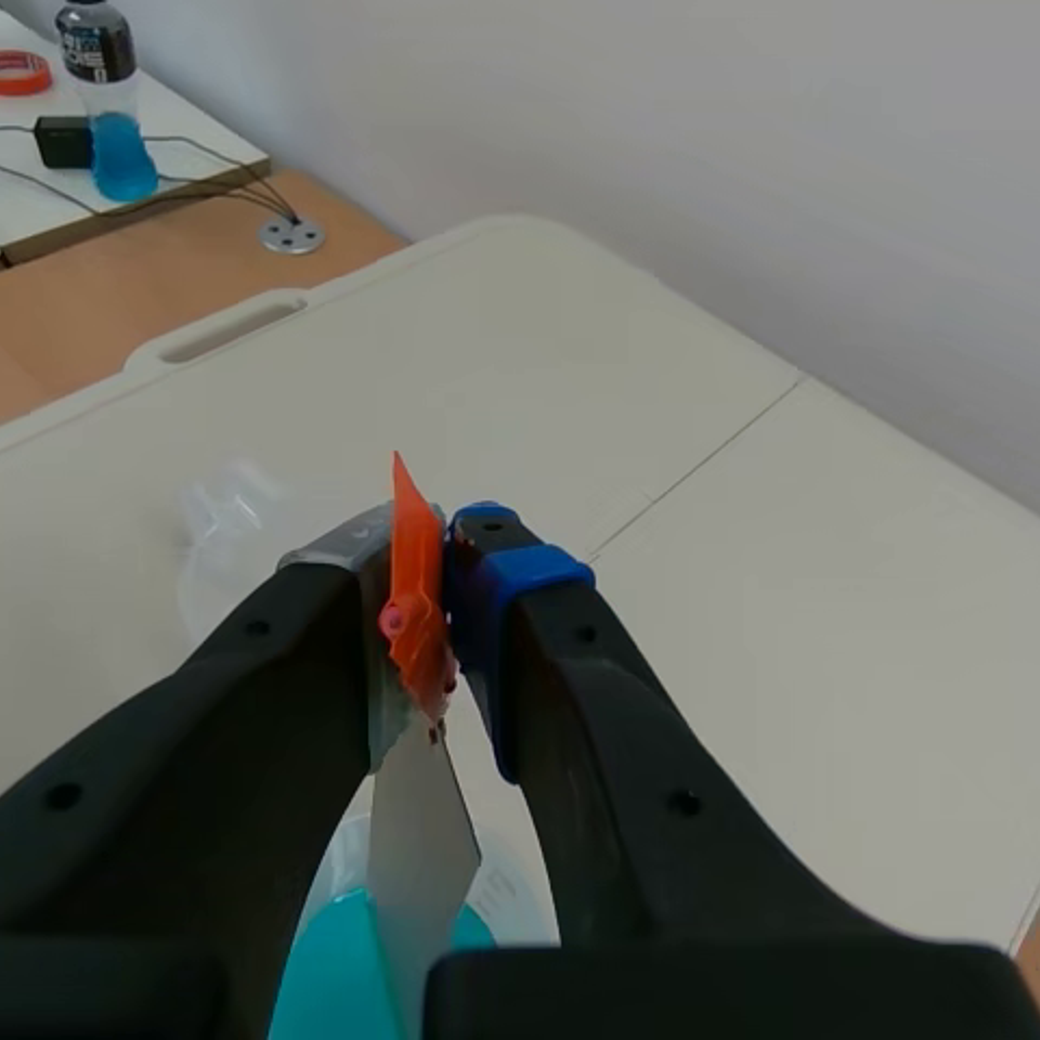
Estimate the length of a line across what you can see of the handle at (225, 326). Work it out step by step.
Actual span: about 12.7 cm
Opposite edges: (124, 369), (302, 295)
Apparent span = sqrt((302 - 124)^2 + (369 - 295)^2) = 193 px
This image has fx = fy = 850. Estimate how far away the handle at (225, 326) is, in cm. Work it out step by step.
Distance from the camera = focal length * actual span / apparent span = 850 * 12.7 / 193 = 55.9 cm
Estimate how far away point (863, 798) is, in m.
0.381
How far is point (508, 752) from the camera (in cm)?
10.7
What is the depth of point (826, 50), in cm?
58.1
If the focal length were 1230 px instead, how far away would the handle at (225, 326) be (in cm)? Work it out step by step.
Distance from the camera = focal length * actual span / apparent span = 1230 * 12.7 / 193 = 80.9 cm
